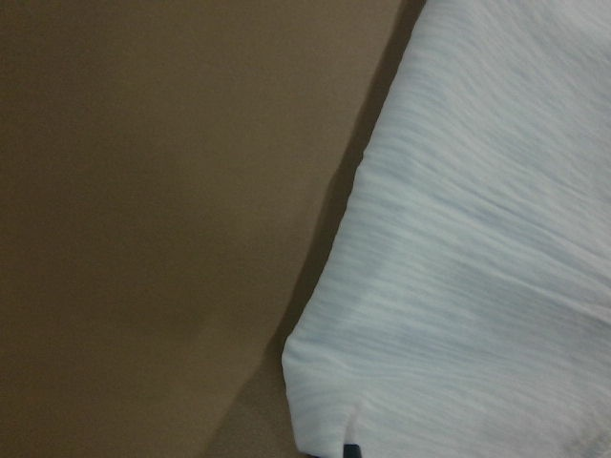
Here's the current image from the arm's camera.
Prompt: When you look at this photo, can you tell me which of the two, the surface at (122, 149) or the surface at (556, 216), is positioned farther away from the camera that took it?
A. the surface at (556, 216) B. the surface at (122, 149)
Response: A.

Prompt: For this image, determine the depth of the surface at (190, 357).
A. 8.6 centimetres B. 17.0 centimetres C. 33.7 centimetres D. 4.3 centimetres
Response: B.

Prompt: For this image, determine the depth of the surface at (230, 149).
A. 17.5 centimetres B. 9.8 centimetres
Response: A.

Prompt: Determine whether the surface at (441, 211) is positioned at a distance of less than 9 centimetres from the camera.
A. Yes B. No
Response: B.

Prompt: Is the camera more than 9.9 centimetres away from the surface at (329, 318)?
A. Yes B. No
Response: A.

